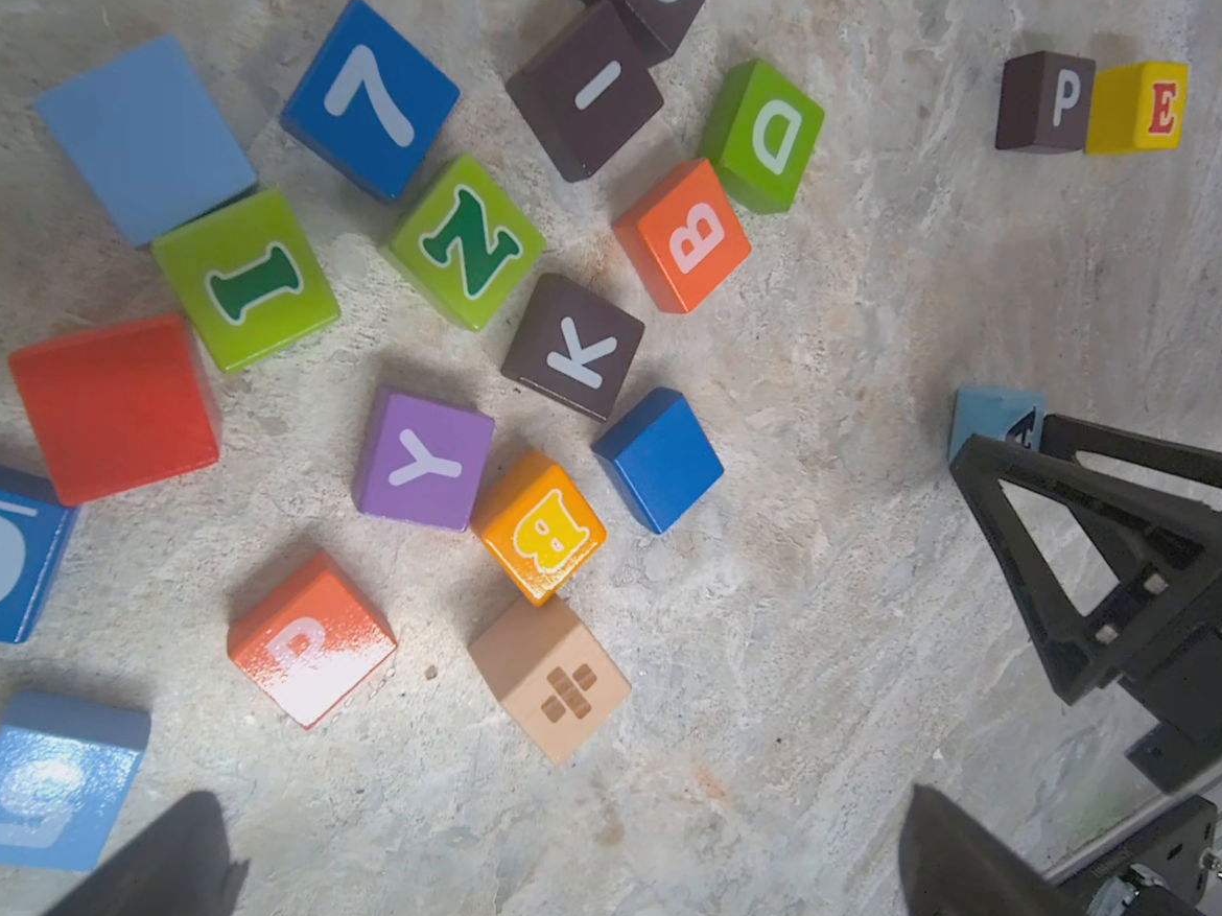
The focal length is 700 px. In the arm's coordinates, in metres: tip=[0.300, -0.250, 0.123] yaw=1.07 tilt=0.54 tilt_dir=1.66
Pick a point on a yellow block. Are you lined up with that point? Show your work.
Yellow block: pixel (1136, 93)
Where the gripper would land: (391, 546)
Error right in the picture ≈ 0.276 m
Error up in the picture ≈ 0.128 m
Picture right, in the arm's axes = (cos(yaw), sin(yaw)) = (cos(1.07), sin(1.07)) = (0.480, 0.877)
Picture up, in the arm's axes = (-sin(yaw), cos(yaw)) = (-0.877, 0.480)
Move = error right · picture right + error up · picture up = 0.276 · (0.480, 0.877) + 0.128 · (-0.877, 0.480) = (0.020, 0.303) m
Goal = tip + move = (0.300, -0.250) + (0.020, 0.303) = (0.320, 0.053) m
Distance to move = √(0.020² + 0.303²) = 0.304 m
Lined up (within 0.02 m)? 0.304 ≥ 0.02, so no
